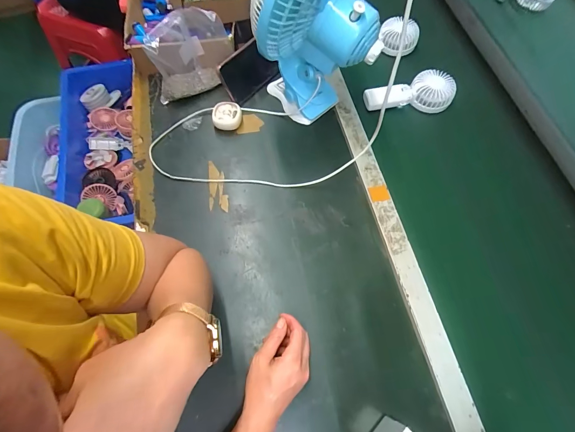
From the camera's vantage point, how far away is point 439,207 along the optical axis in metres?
0.725

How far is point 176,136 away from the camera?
0.585 metres

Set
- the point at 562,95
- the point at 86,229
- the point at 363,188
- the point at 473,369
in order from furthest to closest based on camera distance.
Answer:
the point at 562,95 → the point at 473,369 → the point at 363,188 → the point at 86,229

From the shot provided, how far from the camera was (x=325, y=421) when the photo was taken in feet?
1.340

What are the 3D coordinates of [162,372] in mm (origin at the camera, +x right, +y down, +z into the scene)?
(-88, 110, 214)

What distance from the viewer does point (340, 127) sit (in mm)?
622

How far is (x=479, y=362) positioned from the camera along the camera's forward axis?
0.647 metres

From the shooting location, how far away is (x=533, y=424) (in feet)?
1.834

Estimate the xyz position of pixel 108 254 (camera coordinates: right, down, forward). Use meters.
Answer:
(-0.165, 0.035, 0.280)

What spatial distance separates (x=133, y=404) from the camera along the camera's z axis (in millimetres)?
204

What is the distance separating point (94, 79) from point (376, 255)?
0.990 m

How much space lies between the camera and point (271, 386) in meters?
0.362

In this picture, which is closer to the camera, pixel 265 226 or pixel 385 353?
pixel 385 353

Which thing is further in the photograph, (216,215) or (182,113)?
(182,113)

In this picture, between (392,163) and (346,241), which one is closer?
(346,241)

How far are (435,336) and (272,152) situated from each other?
1.334 ft

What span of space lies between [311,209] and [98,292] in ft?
1.107

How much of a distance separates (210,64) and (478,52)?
717 millimetres

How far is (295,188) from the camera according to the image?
54.6 cm

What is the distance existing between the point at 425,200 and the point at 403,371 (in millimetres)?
429

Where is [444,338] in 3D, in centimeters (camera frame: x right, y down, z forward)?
(23.2, 18.1, 45.0)

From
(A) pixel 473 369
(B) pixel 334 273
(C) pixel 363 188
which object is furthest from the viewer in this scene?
(A) pixel 473 369

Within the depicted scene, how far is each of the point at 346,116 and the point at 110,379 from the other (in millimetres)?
566
